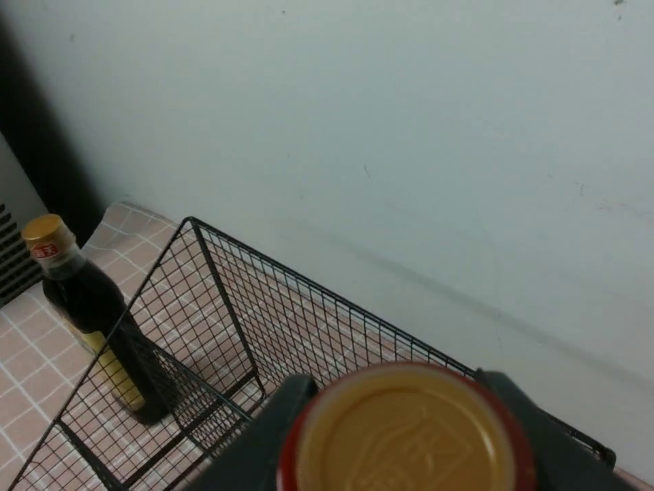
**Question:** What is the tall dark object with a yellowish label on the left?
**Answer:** A bottle

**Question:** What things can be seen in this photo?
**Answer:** A black wire basket, a dark bottle, a gold-topped object with a red rim, a pale wall and a tiled surface

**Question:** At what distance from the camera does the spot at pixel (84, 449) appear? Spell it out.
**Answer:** Fifty-one centimetres

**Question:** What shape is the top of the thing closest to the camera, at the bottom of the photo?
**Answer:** Round

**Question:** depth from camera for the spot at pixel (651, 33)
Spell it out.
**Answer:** Thirty-one centimetres

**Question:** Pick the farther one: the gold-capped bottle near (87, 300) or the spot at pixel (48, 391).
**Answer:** The spot at pixel (48, 391)

